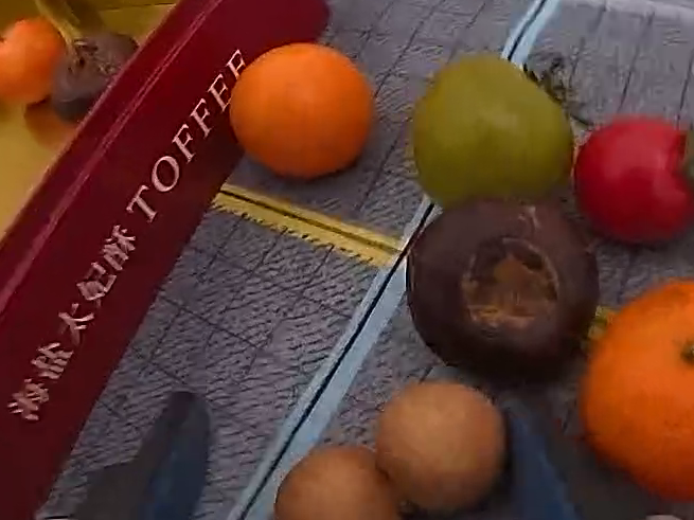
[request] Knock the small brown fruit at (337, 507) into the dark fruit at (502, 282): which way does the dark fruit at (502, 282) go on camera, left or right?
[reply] Right
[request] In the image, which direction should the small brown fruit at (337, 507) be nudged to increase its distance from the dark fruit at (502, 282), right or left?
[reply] Left
